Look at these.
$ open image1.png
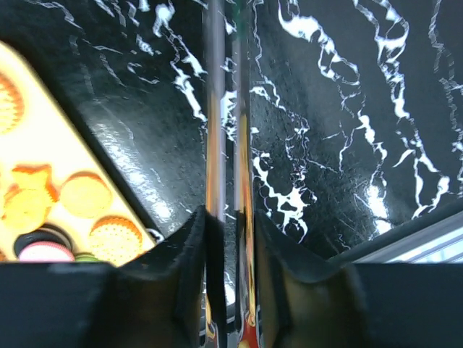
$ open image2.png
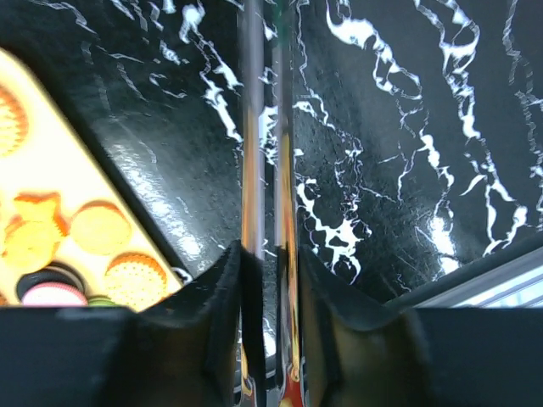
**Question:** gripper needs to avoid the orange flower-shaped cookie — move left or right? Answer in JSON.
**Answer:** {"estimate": "right"}

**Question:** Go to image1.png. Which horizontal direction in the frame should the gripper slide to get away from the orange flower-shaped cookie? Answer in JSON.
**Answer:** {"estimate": "right"}

